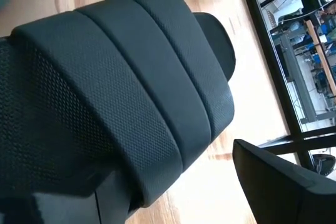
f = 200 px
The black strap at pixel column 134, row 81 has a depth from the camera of 3in.
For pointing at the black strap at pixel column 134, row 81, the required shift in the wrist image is up.
